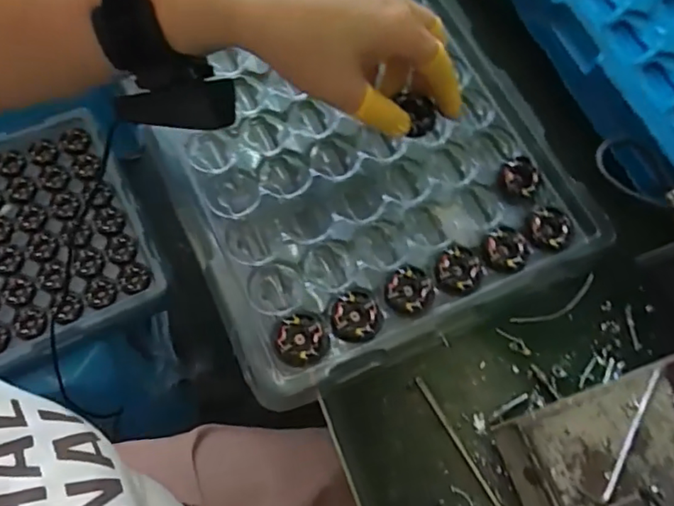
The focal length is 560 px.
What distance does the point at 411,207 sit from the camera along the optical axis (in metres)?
0.403

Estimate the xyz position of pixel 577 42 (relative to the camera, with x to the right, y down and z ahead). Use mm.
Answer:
(167, -147, 393)

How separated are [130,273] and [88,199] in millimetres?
111

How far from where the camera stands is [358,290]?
0.368 meters

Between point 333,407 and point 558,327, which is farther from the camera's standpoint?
point 558,327

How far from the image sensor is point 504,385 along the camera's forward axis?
0.368 meters

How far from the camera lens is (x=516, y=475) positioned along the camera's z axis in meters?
0.336

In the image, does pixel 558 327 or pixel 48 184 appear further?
pixel 48 184

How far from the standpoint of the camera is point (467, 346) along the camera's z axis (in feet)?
1.230

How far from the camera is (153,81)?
33.0cm

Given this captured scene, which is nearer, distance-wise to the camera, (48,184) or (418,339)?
(418,339)

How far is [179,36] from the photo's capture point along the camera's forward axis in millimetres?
304

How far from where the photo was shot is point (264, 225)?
0.384 meters

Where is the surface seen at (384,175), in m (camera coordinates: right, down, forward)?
(0.035, -0.056, 0.407)

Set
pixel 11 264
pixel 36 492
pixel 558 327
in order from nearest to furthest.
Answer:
pixel 36 492
pixel 558 327
pixel 11 264

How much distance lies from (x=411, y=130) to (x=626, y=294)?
0.202m

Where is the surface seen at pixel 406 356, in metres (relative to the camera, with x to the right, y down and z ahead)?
(0.045, 0.068, 0.367)

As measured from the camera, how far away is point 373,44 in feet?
0.994

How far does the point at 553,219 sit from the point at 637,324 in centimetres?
9.4

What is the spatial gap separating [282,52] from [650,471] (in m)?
0.303

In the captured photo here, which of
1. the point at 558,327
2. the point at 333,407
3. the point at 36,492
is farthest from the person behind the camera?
the point at 558,327

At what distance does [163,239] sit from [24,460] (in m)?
1.051

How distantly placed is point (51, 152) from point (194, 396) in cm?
43.5
